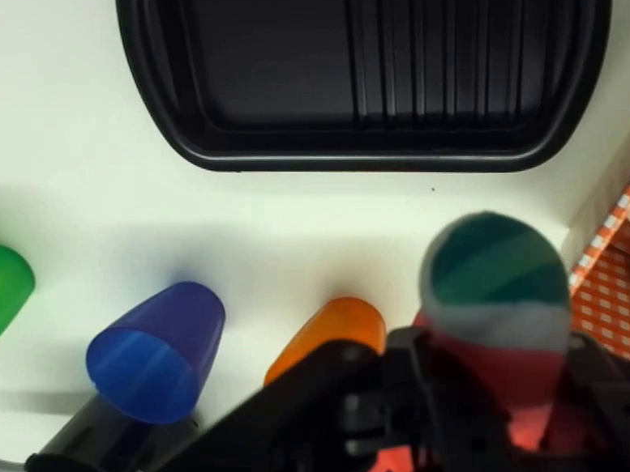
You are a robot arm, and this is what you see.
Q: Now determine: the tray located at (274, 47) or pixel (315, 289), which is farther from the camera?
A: Pixel (315, 289)
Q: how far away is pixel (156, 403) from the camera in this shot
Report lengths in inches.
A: 16.3 inches
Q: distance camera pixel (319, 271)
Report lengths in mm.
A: 418 millimetres
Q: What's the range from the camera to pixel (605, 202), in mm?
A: 276 millimetres
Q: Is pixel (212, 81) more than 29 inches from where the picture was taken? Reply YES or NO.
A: NO
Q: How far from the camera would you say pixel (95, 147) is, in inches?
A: 16.6 inches
